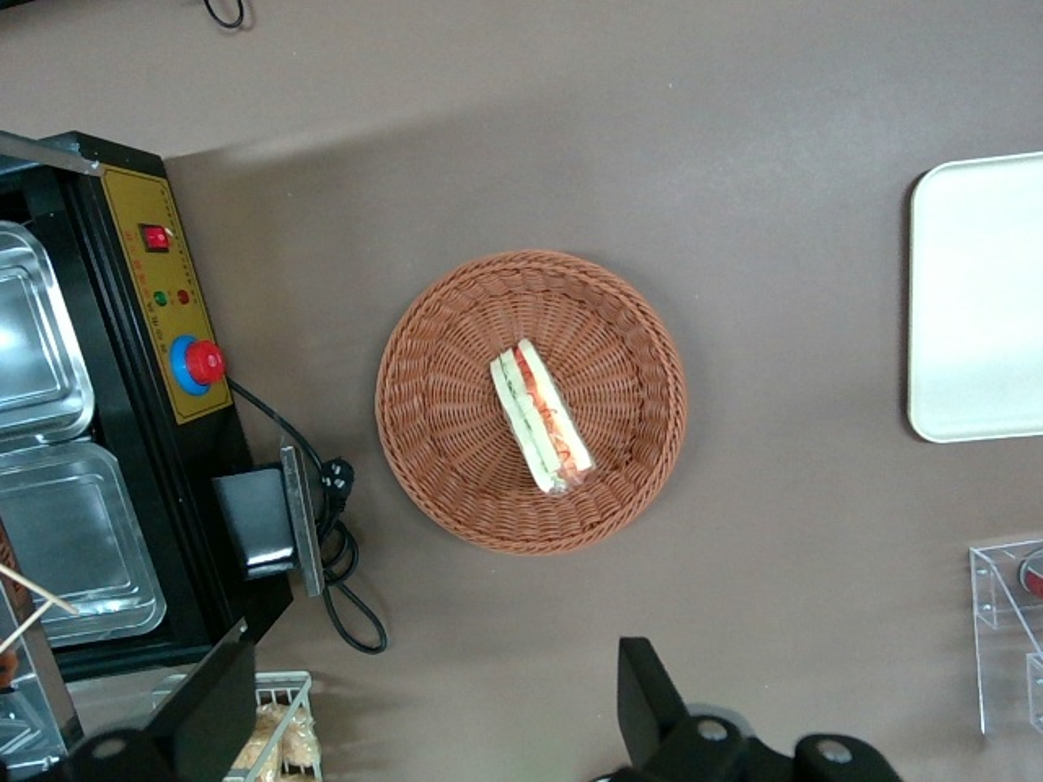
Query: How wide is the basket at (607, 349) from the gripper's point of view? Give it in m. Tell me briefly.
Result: Around 0.29 m across.
